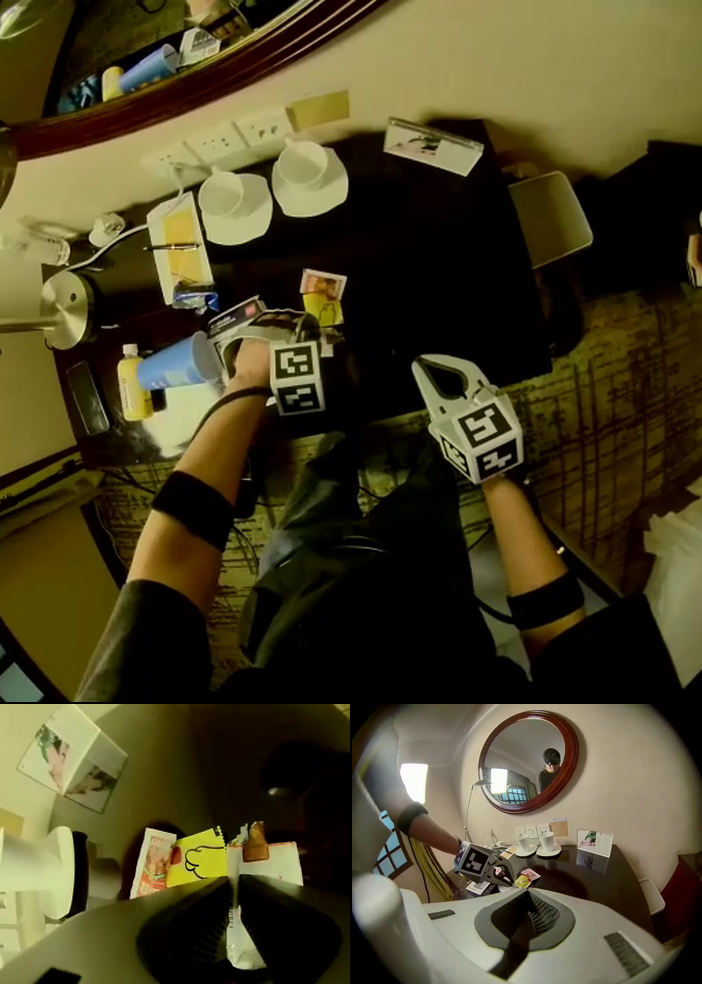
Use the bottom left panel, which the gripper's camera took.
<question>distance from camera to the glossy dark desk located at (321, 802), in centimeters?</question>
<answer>10.8 cm</answer>
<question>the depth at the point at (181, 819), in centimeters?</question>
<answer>19.8 cm</answer>
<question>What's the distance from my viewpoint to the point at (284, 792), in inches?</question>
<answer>5.2 in</answer>
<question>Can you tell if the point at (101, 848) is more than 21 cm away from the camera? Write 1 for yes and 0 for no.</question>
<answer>1</answer>
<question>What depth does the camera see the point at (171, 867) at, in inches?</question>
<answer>6.5 in</answer>
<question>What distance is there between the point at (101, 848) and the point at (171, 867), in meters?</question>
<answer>0.153 m</answer>
